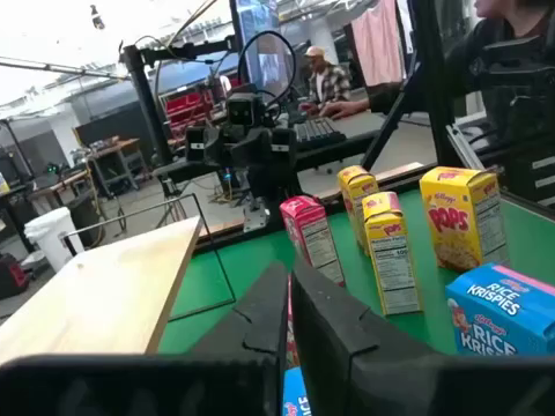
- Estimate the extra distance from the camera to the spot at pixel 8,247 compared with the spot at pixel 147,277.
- approx. 356.6cm
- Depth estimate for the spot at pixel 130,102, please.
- approx. 487.7cm
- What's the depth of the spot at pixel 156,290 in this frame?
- approx. 35.9cm
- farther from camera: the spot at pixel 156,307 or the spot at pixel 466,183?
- the spot at pixel 466,183
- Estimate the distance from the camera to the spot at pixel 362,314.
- approx. 7.2cm
